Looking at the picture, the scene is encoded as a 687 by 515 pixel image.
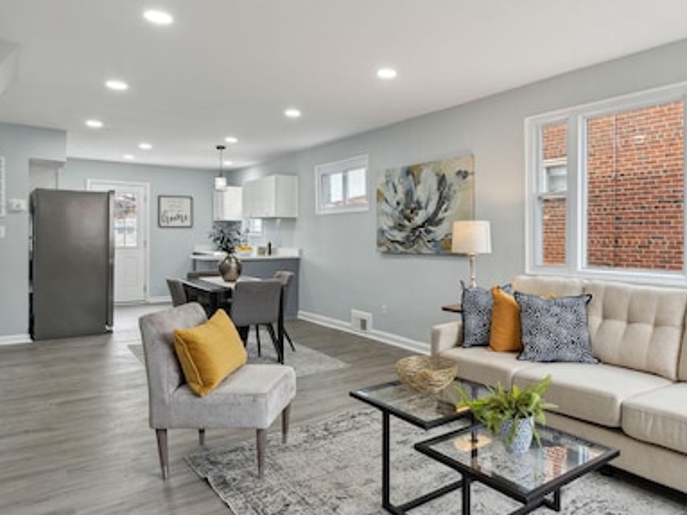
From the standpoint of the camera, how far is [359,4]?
9.58 ft

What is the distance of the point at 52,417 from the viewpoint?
13.1ft

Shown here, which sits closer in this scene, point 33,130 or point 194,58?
point 194,58

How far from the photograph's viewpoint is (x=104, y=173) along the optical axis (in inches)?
379

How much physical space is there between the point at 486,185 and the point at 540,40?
1.57 m

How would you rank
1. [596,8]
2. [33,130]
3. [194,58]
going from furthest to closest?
1. [33,130]
2. [194,58]
3. [596,8]

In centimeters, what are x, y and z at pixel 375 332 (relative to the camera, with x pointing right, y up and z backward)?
(41, -87, -617)

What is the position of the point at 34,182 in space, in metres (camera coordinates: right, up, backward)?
(-4.11, 1.04, -7.95)

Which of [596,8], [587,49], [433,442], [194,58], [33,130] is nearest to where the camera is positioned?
[433,442]

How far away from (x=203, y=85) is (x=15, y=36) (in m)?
1.31

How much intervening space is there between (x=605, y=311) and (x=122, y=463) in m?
2.97

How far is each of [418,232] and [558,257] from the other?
1666 millimetres

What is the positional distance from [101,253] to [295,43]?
4.44m

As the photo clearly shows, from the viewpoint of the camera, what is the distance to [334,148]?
7.04m

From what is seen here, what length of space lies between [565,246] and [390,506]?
8.18 ft

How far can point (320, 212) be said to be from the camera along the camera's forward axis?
745cm

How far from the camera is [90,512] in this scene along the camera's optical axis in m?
2.64

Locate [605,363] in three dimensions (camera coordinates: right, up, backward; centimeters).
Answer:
(163, -66, -310)

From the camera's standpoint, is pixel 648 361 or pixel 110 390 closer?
pixel 648 361

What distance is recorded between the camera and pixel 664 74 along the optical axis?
3.22 meters

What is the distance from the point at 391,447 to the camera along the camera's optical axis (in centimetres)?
311

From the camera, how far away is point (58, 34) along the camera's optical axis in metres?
3.69

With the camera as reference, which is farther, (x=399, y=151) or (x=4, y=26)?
(x=399, y=151)
